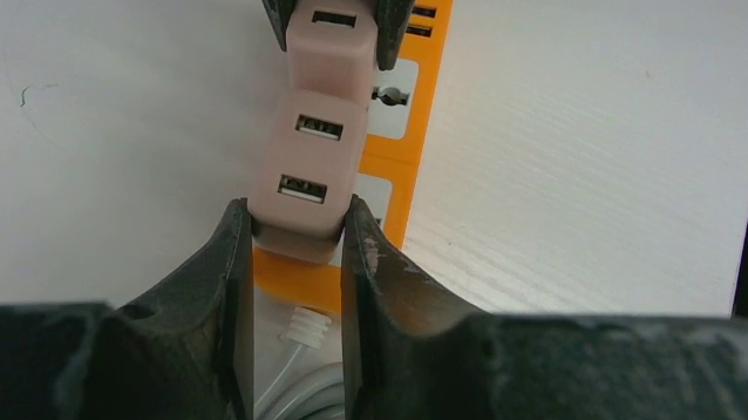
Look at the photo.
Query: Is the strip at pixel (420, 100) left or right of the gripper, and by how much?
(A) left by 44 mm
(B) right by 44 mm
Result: B
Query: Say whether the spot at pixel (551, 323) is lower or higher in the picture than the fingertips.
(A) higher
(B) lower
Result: B
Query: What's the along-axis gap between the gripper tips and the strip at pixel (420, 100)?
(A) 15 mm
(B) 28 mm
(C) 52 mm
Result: C
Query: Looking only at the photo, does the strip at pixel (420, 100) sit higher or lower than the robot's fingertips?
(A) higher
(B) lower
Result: A
